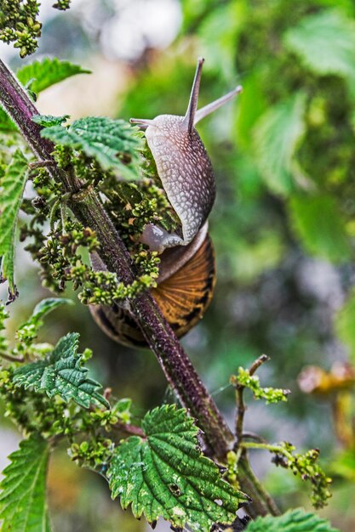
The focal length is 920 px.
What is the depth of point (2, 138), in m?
0.238
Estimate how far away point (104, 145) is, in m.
0.188
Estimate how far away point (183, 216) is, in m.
0.227
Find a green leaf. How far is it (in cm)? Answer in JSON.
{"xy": [172, 474], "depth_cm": 20.6}
